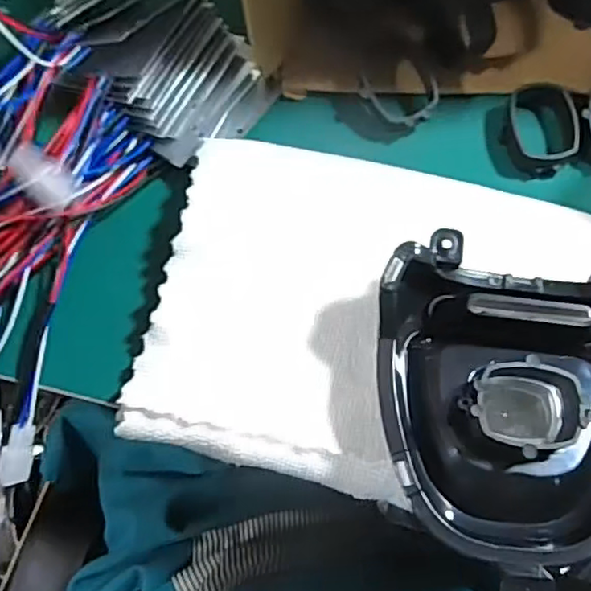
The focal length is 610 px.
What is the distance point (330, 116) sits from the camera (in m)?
0.354

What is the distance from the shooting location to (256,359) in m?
0.303

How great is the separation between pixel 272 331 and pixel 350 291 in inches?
1.73

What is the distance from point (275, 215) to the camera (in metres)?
0.319

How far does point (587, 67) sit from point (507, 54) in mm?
47

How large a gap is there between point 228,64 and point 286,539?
314 mm

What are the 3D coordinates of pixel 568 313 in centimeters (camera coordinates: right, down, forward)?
(12.4, 0.8, 26.3)

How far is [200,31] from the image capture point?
1.120 ft

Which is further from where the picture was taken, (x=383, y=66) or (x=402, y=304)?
(x=383, y=66)

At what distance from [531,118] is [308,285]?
0.165m

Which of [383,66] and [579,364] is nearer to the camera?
[579,364]

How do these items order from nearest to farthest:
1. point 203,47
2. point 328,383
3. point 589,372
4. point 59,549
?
point 589,372, point 328,383, point 203,47, point 59,549

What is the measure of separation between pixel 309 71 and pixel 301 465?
0.213m

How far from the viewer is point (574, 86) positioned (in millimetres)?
339

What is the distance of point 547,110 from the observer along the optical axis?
1.127 ft

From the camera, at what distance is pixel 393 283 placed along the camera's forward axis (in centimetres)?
25.8

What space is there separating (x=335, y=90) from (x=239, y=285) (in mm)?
128

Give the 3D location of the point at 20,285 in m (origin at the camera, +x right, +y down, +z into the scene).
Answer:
(-0.131, -0.004, 0.324)

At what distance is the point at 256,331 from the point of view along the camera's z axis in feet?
1.007

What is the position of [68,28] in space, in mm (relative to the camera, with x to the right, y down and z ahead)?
(-102, -123, 312)

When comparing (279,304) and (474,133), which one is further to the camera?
(474,133)

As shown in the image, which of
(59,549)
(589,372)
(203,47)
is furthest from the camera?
(59,549)

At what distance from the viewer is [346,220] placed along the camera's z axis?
0.321 meters
